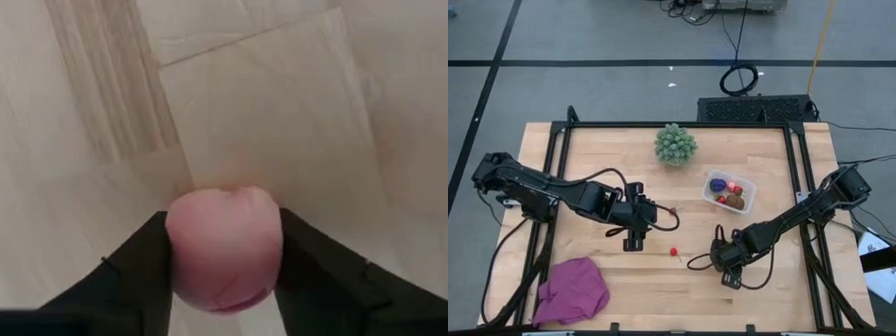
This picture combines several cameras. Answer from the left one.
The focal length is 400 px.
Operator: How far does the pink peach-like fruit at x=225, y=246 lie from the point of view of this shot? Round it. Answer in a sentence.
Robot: Seen from the camera, the pink peach-like fruit at x=225, y=246 lies at a depth of 9 cm.
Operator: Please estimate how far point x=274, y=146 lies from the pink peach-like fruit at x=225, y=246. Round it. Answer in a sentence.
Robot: The straight-line distance between point x=274, y=146 and the pink peach-like fruit at x=225, y=246 is 3 cm.
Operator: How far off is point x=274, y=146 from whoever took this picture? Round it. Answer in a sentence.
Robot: The depth at point x=274, y=146 is 10 cm.
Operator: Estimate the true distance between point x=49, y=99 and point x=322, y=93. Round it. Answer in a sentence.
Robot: The distance from point x=49, y=99 to point x=322, y=93 is 7 cm.
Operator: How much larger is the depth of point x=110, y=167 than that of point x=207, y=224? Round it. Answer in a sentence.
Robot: Relative to point x=207, y=224, point x=110, y=167 is further back by 2 cm.
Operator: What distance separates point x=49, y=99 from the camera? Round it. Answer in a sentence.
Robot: Relative to the camera, point x=49, y=99 sits at a depth of 11 cm.
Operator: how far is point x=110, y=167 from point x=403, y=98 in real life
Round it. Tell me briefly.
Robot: Straight-line distance, point x=403, y=98 to point x=110, y=167: 8 cm.
